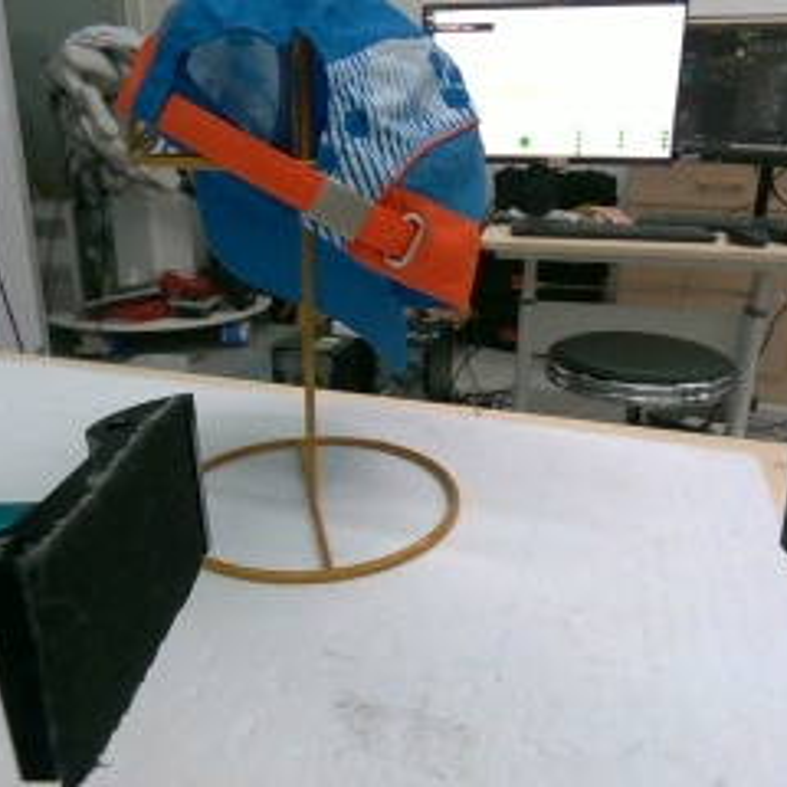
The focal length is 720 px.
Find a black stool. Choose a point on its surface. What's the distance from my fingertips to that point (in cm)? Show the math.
Where the fingertips would meet: at (476, 434), depth ≈ 11.2 cm
Black stool: at (644, 368), depth ≈ 116.3 cm
Ahead = object depth − fingertip depth = 116.3 − 11.2 = 105.1 cm
Right of the fingertips ≈ 35.7 cm
Down from the fingertips ≈ -4.4 cm
Distance = √(ahead² + right² + down²) = √(105.1² + 35.7² + (-4.4)²) = 111.1 cm
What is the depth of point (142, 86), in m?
0.28
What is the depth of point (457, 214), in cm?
28.9
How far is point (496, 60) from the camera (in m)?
1.71
